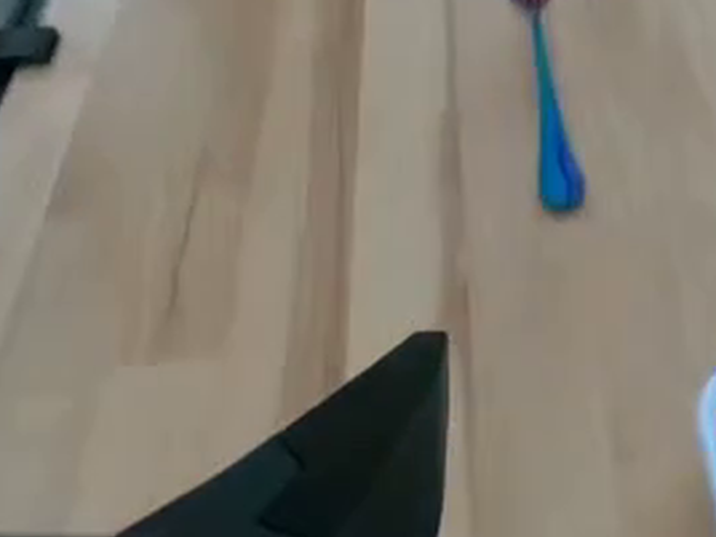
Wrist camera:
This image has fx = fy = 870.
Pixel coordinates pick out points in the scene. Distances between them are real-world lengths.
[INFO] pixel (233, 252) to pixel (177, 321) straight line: 0.04 m.
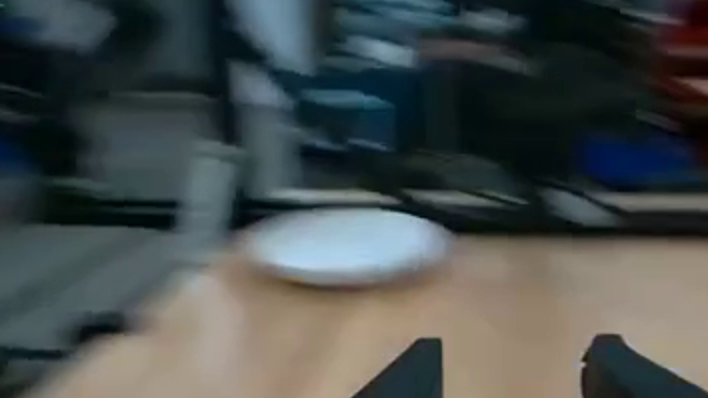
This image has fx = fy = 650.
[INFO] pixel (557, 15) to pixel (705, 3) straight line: 2.77 m.
